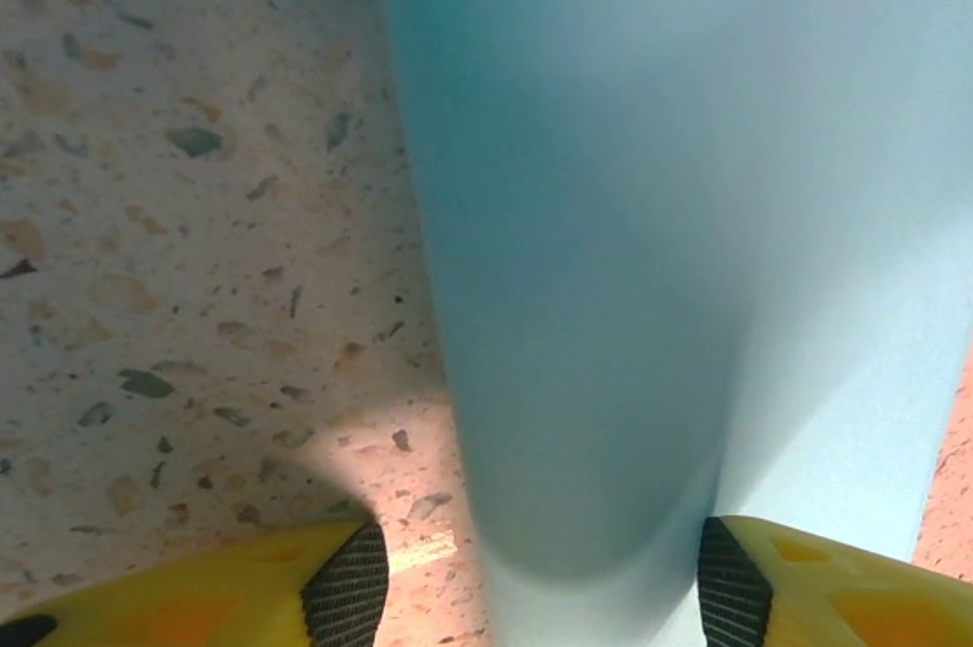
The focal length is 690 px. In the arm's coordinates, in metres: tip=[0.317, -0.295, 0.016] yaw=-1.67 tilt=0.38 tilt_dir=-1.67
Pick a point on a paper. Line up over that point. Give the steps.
Paper: at (702, 192)
Going straight down, the gripper lands at: (531, 539)
Gap right in the image ≈ 0.021 m
Gap up in the image ≈ 0.047 m
Image right, in the arm's axes = (cos(yaw), sin(yaw)) = (cos(-1.67), sin(-1.67)) = (-0.099, -0.995)
Image up, in the arm's axes = (-sin(yaw), cos(yaw)) = (0.995, -0.099)
Move = gap right × image right + gap up × image up = 0.021 × (-0.099, -0.995) + 0.047 × (0.995, -0.099) = (0.045, -0.026) m
Target = tip + move = (0.317, -0.295) + (0.045, -0.026) = (0.362, -0.321) m
Length of the move = √(0.045² + (-0.026)²) = 0.052 m
Lined up to begin with (within 0.02 m)? 0.052 ≥ 0.02, so no
